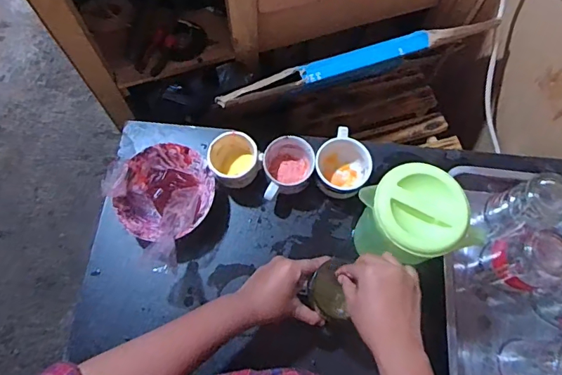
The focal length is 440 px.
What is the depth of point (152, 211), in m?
0.627
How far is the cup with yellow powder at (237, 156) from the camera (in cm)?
70.2
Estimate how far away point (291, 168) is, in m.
0.668
